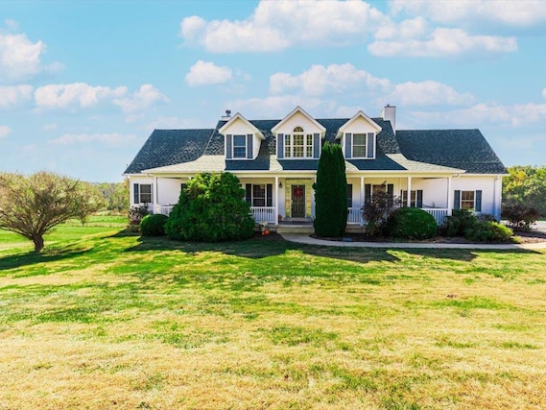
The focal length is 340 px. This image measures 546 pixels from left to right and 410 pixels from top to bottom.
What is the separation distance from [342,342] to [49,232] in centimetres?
1787

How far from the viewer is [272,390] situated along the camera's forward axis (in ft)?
11.3

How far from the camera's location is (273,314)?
5.98 m

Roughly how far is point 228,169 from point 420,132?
13.5m

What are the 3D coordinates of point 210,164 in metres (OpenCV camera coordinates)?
(-3.46, -2.25, 19.14)

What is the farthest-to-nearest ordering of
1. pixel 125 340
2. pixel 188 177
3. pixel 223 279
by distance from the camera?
1. pixel 188 177
2. pixel 223 279
3. pixel 125 340

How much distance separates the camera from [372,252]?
40.8ft

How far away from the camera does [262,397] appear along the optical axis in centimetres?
333

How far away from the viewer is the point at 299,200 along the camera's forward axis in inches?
783

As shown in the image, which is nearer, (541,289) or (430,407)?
(430,407)

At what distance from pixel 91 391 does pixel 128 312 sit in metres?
2.92

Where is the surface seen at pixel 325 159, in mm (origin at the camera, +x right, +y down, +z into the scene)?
(2451, -2090, 15685)

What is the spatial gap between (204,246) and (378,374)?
1116 centimetres

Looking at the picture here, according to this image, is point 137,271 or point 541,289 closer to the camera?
point 541,289

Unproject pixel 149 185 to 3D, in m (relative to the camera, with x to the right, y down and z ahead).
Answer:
(-7.73, -1.21, 21.61)

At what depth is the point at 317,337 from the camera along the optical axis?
484 cm

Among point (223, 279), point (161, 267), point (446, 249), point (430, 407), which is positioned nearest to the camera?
point (430, 407)

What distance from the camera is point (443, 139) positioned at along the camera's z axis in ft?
72.8

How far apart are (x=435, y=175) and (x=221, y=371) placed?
16221 millimetres

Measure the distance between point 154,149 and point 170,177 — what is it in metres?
5.42

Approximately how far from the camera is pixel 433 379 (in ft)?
11.7

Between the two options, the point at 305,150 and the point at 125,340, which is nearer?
the point at 125,340

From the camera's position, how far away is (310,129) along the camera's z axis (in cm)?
1889
